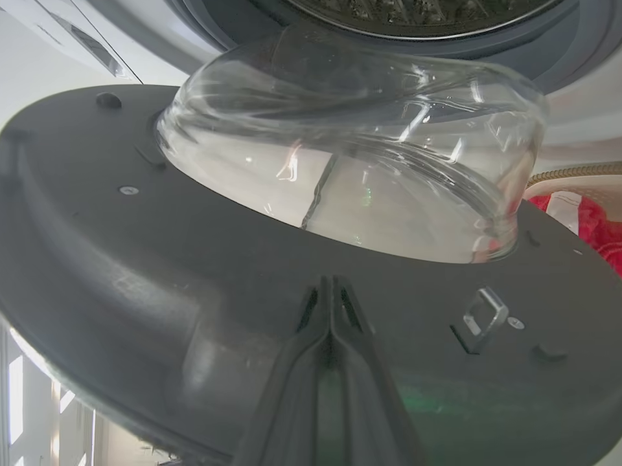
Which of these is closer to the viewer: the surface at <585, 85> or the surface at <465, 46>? the surface at <585, 85>
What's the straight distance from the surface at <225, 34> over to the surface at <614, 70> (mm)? about 312mm
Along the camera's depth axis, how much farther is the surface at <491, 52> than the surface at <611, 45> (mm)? about 148mm
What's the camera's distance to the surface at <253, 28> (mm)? about 326mm
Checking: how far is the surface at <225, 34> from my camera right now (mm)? about 303mm
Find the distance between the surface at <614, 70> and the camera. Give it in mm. about 182mm
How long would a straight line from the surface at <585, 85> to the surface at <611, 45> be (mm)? about 65mm
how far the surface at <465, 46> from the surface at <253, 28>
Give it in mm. about 230mm
